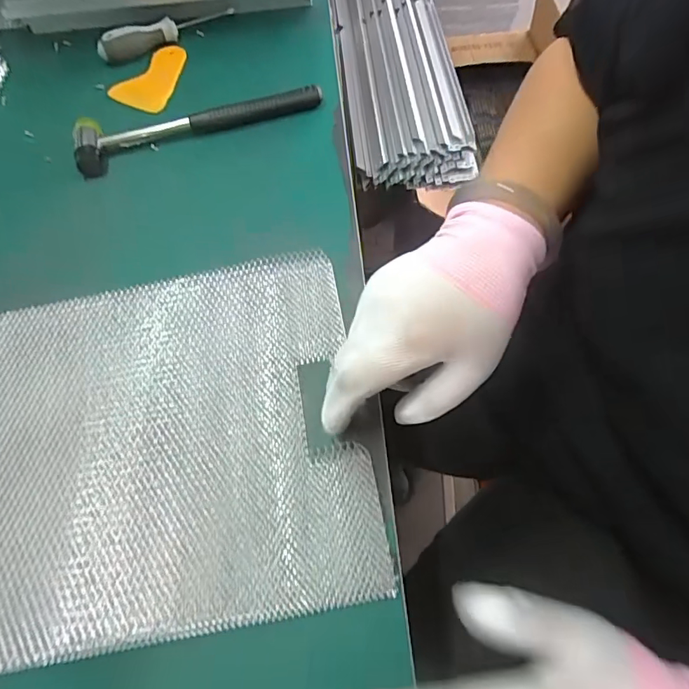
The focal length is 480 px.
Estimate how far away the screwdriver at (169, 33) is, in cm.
55.1
